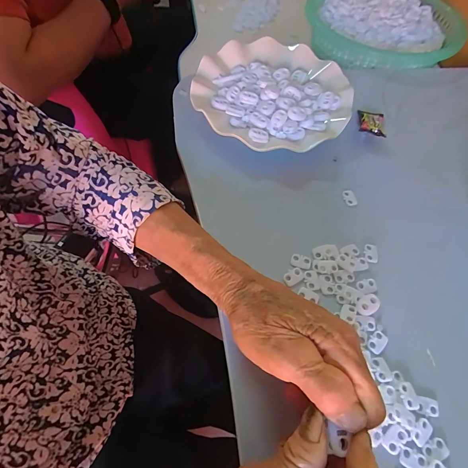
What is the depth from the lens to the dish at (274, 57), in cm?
35.9
